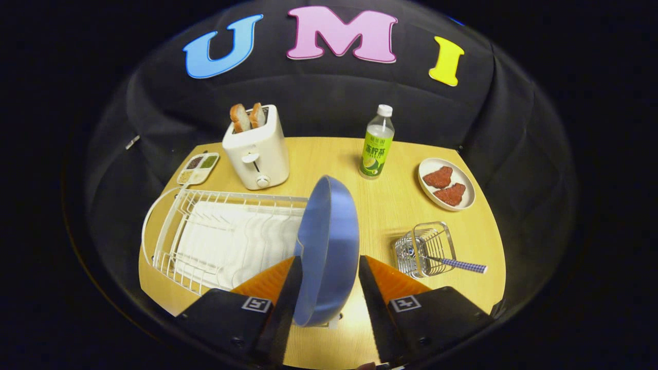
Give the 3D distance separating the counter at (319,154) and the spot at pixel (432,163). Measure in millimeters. ~361 millimeters
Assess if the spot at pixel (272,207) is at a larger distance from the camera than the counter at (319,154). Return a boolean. false
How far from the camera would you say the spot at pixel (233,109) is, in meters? ~0.297 meters
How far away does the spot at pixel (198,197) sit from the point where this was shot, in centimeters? ~37.0 centimeters
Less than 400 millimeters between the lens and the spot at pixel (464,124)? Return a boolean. false
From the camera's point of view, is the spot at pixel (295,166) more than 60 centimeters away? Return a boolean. false
